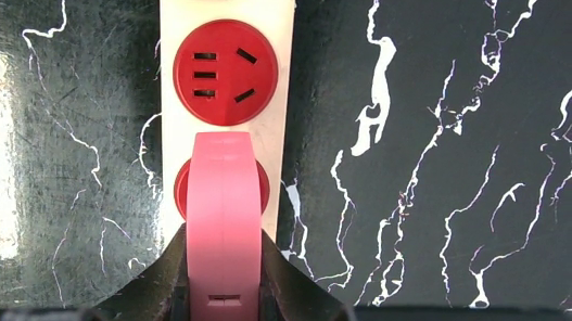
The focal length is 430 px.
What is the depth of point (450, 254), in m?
0.218
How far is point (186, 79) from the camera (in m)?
0.148
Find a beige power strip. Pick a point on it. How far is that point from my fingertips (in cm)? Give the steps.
Where the fingertips would meet: pixel (223, 235), depth ~ 14.9 cm
Beige power strip: pixel (189, 7), depth ~ 14.1 cm
Ahead = object depth - fingertip depth = 14.1 - 14.9 = -0.8 cm
Right of the fingertips ~ -1.1 cm
Down from the fingertips ~ -7.7 cm
Total distance = sqrt(ahead**2 + right**2 + down**2) = sqrt((-0.8)**2 + (-1.1)**2 + (-7.7)**2) = 7.8 cm
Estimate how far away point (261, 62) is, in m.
0.147
